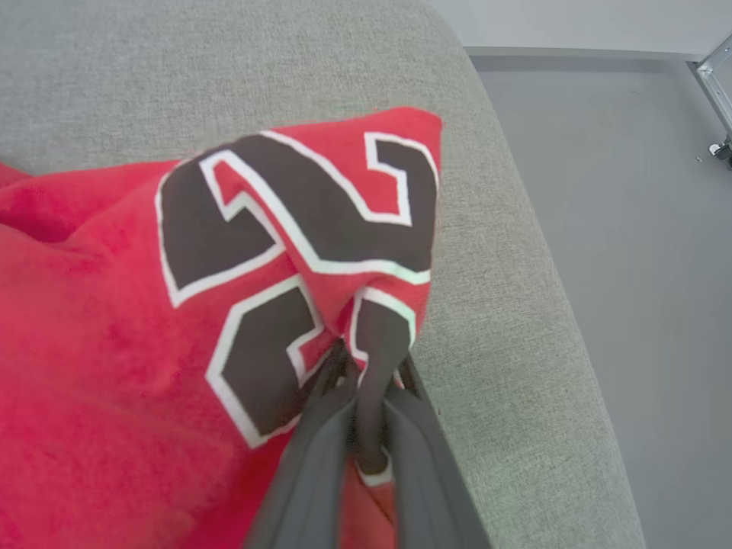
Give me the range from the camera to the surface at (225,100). 20.7 centimetres
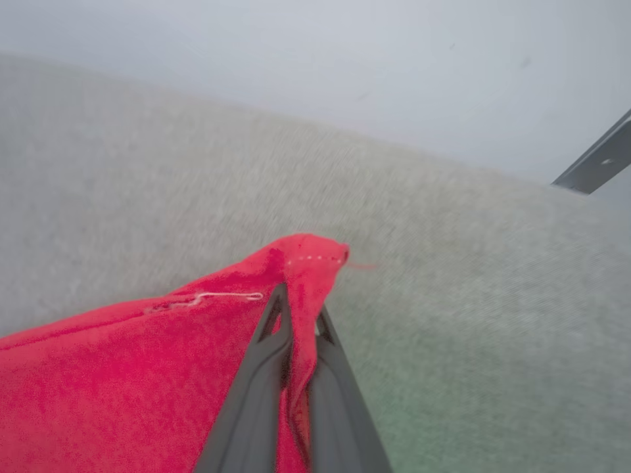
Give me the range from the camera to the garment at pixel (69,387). 12.3 centimetres
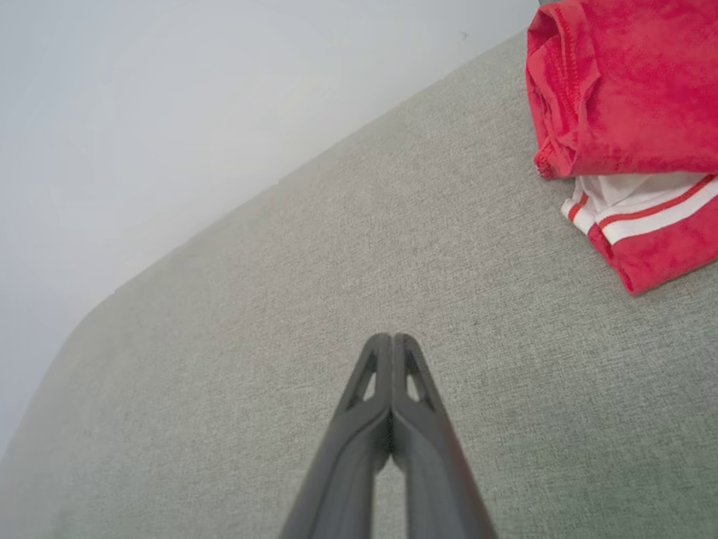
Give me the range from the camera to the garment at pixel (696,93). 17.7 centimetres
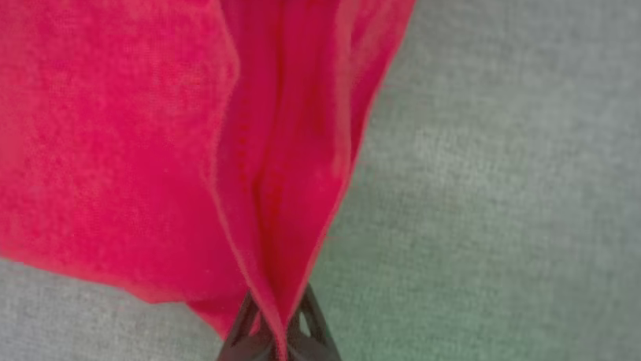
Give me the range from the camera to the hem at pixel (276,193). 10.4 centimetres
